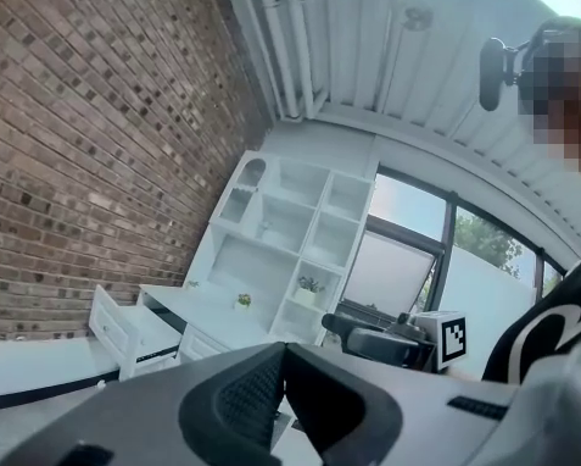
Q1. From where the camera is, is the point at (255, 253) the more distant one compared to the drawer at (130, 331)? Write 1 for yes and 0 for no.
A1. 1

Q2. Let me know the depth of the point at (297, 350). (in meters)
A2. 0.09

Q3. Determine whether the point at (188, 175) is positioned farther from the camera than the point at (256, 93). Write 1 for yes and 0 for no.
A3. 0

